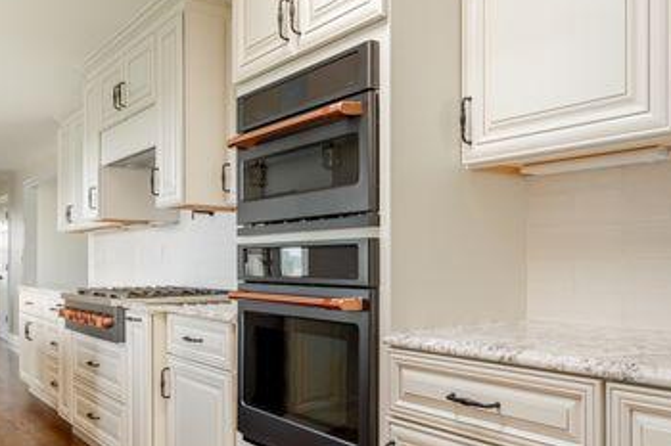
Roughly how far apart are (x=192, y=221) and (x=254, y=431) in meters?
2.06

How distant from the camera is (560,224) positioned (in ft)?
6.80

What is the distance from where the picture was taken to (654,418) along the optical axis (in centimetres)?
121

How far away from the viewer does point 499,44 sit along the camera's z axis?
187 cm

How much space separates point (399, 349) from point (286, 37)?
1081 mm

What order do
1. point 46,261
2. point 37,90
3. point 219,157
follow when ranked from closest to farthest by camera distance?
point 219,157
point 37,90
point 46,261

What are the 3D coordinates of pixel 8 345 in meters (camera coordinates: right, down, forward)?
(-4.22, 1.58, 8.33)

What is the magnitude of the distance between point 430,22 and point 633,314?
3.32ft

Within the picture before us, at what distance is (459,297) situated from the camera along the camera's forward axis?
1949mm

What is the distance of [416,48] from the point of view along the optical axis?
1.88 metres

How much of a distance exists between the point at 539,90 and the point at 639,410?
2.88 feet

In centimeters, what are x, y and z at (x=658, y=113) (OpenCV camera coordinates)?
(73, -24, 152)

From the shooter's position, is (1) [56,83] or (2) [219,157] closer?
(2) [219,157]

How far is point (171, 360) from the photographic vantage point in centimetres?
286

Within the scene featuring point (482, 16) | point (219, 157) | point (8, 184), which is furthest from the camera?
point (8, 184)

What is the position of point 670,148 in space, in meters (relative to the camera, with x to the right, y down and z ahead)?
(0.84, -0.18, 1.68)

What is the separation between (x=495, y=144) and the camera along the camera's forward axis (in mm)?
1872

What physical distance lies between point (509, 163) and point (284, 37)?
836mm

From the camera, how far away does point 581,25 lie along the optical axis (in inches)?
66.0

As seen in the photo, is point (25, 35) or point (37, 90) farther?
point (37, 90)

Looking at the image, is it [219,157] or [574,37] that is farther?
[219,157]

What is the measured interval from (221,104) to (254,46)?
3.29ft

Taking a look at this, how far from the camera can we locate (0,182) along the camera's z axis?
31.4ft
